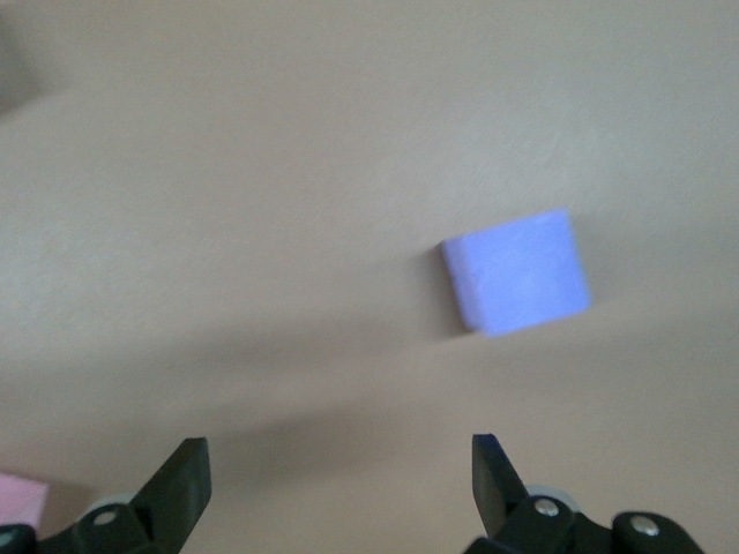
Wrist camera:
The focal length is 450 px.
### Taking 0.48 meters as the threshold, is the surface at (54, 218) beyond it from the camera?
No.

